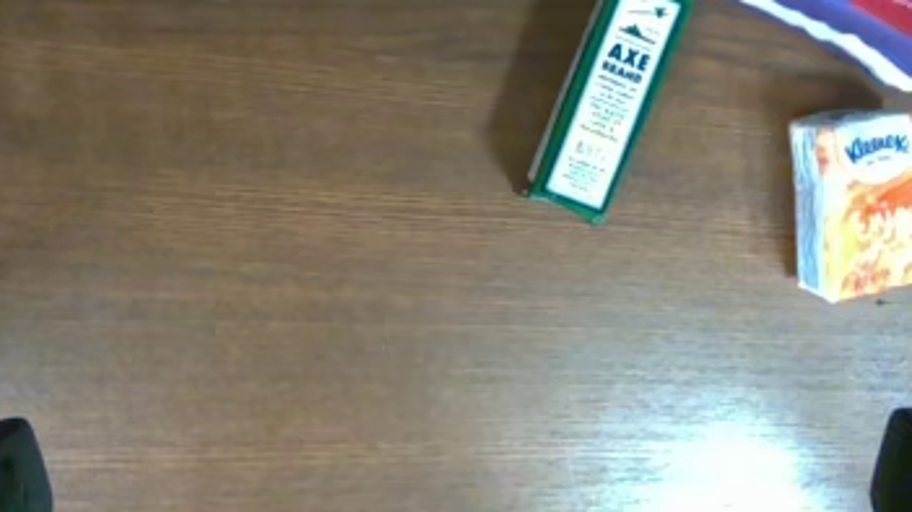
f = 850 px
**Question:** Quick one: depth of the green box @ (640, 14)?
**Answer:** about 31.7 centimetres

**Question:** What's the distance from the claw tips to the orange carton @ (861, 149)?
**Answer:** about 29.3 centimetres

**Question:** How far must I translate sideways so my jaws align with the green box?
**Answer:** right by 6.5 centimetres

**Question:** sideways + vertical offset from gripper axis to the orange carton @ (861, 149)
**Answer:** right by 15.8 centimetres and down by 7.2 centimetres

